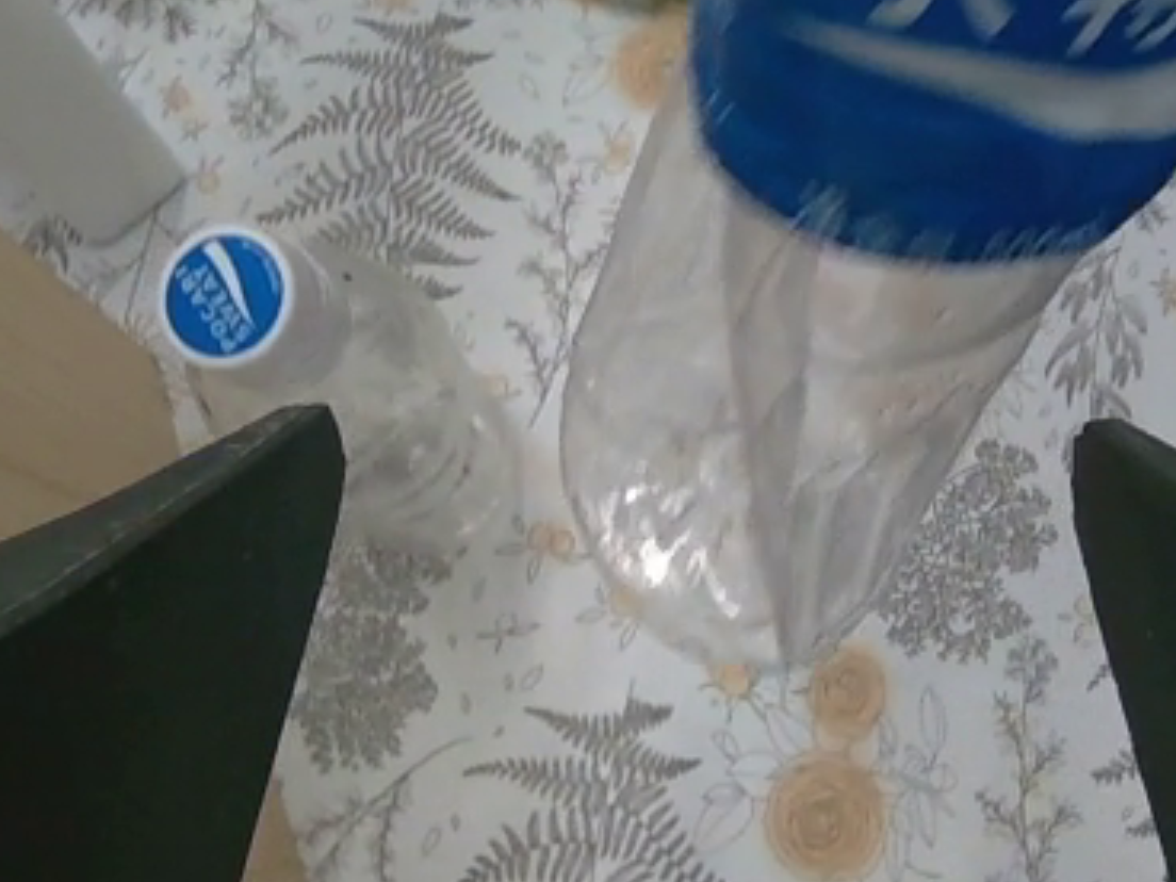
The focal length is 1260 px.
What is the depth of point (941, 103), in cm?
10.1
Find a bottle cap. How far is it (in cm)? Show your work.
Position in the image: (250, 311)
Edges: (164, 280), (343, 331)
Apparent size = √((343 - 164)² + (331 - 280)²) = 186 px
True size ≈ 3.6 cm
Depth = focal length × true size / apparent size = 1260 × 3.6 / 186 = 24.4 cm
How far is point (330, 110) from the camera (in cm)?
50.6
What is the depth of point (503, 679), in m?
0.426
